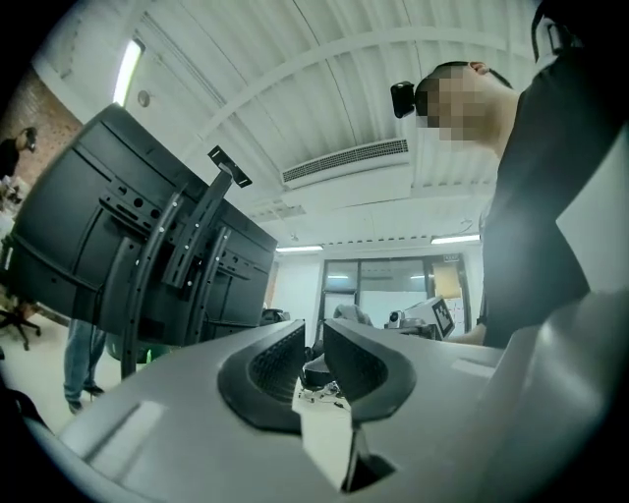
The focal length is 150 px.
1. I need the actual distance from point (179,292) to point (362,213), not the on-screen one. (Unit: metres) Tell me briefly.
Looks like 2.69 meters.
2. Distance between point (350,144) and point (290,207) please
(Unit: metres) Answer in a sentence.
I get 1.60 meters.
3. Less than 0.92 meters between the lens and point (350,144)?
No
4. Does point (179,292) sit beyond the 0.21 meters mark from the camera?
Yes
